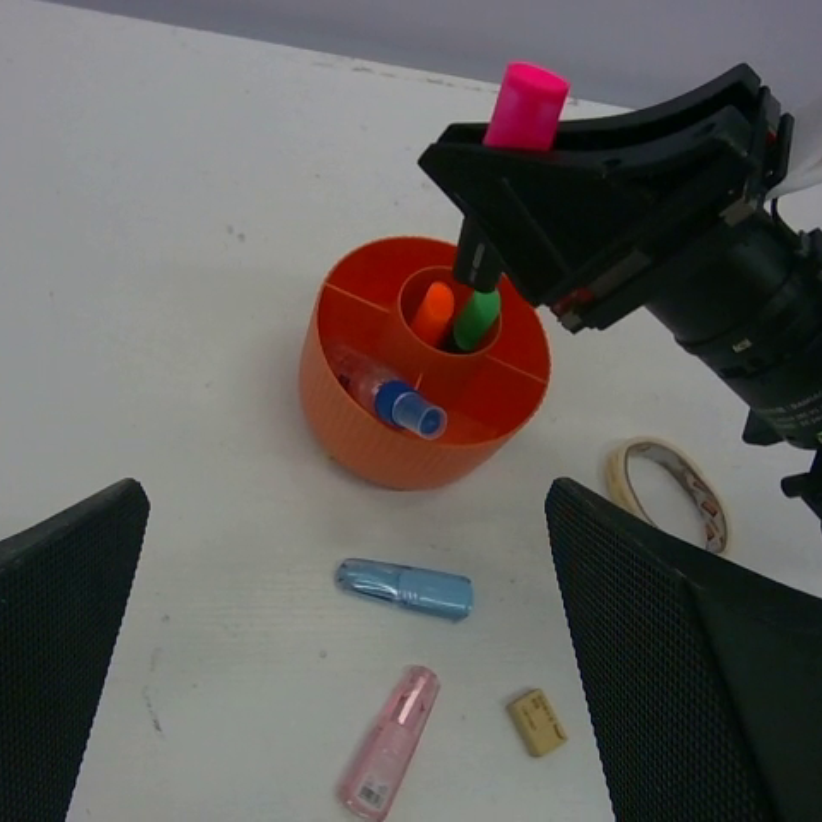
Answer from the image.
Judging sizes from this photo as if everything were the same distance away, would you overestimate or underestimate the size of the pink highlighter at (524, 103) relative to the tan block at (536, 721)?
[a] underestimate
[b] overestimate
[b] overestimate
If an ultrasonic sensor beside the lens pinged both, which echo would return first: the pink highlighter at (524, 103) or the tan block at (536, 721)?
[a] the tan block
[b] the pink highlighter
[b] the pink highlighter
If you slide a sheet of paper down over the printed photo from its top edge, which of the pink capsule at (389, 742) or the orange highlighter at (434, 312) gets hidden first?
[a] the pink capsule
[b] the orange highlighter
[b] the orange highlighter
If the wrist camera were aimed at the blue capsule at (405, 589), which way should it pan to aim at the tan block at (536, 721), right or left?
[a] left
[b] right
[b] right
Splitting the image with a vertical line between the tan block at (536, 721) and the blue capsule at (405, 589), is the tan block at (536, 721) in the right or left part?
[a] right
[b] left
[a] right
